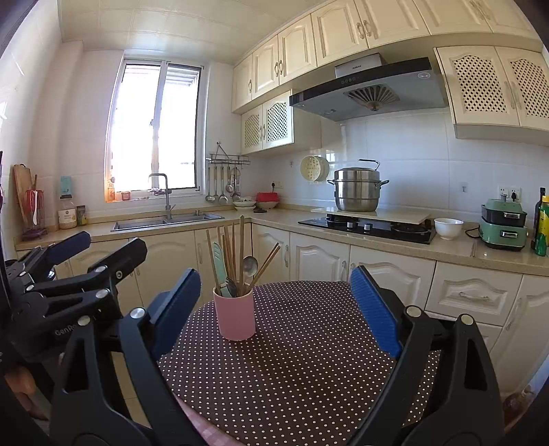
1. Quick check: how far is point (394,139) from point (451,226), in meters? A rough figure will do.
0.78 meters.
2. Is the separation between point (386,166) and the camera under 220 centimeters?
Yep.
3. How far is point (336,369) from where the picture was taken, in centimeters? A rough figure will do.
28 centimeters.
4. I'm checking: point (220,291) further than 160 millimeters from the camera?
Yep.
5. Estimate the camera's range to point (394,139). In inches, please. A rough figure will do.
48 inches.
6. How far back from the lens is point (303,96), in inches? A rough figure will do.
46 inches.
